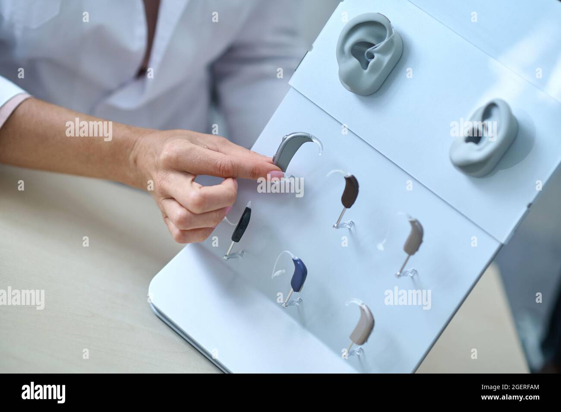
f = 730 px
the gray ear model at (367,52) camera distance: 54.4cm
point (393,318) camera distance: 53.0cm
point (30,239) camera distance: 62.4cm
